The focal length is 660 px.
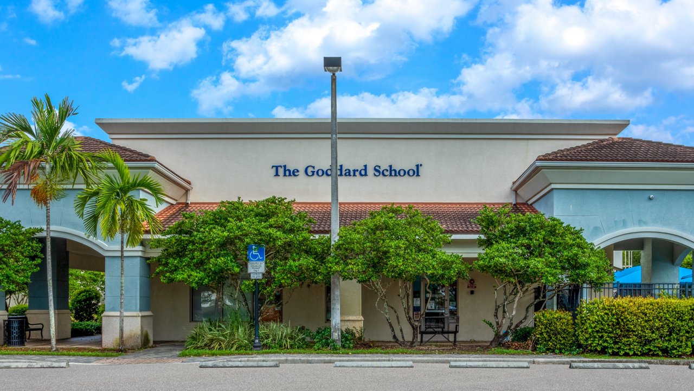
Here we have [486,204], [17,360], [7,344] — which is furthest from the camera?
[486,204]

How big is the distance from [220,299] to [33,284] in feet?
28.1

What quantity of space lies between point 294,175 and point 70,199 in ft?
24.2

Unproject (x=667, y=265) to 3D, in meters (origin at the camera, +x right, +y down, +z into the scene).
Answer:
(11.34, 2.48, 23.48)

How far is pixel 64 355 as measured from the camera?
55.3 feet

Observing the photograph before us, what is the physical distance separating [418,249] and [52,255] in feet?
42.6

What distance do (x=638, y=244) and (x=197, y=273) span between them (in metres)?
17.2

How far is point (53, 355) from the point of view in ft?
55.4

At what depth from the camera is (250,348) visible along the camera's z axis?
17.2 m

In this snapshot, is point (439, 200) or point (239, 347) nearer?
point (239, 347)

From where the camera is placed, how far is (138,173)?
18.8 metres

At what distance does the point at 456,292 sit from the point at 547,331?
6.10 m

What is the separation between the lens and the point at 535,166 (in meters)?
19.4

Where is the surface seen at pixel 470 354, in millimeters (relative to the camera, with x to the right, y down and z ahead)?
(3031, 3917, 16297)

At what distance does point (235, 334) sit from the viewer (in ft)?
57.4

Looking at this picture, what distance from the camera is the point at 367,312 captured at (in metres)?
22.5

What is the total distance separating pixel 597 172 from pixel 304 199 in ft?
31.8

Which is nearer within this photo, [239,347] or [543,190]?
[239,347]

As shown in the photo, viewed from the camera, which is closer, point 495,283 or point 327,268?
point 327,268

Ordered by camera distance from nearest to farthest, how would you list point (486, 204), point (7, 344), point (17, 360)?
point (17, 360), point (7, 344), point (486, 204)

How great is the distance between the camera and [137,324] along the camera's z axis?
61.9 feet

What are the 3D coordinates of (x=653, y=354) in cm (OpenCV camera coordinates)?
(742, 385, 1608)

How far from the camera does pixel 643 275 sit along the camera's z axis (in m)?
24.4
